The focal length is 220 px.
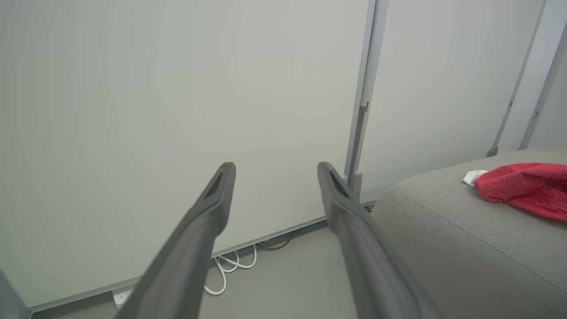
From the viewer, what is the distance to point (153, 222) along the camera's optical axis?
54.3cm

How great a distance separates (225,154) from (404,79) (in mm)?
667

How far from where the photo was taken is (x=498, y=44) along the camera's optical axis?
94.9 centimetres

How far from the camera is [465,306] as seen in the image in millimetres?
366

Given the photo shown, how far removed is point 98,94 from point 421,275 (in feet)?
2.47

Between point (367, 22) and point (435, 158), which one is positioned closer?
point (367, 22)

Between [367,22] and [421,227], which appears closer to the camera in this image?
[421,227]

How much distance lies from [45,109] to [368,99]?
2.662 ft

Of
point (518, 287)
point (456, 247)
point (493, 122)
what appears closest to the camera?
point (518, 287)

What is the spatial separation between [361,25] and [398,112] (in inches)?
14.18

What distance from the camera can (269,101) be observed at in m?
0.57

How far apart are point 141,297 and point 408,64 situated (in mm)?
910

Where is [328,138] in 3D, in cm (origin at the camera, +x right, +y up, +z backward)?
(14.8, 4.7, -70.1)

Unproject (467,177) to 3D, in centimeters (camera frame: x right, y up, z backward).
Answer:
(45.1, -6.2, -51.4)

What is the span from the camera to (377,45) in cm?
66.0

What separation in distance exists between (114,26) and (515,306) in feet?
2.68

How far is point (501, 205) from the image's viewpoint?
1.359 feet

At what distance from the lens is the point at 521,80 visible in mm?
1155

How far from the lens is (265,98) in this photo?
22.13 inches

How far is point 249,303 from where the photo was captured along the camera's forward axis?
594 millimetres

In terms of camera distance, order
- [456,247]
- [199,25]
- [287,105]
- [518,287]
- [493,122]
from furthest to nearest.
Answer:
1. [493,122]
2. [287,105]
3. [199,25]
4. [456,247]
5. [518,287]

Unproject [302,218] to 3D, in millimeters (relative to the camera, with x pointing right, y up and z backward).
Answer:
(73, -235, -777)

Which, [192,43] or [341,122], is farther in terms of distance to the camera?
[341,122]
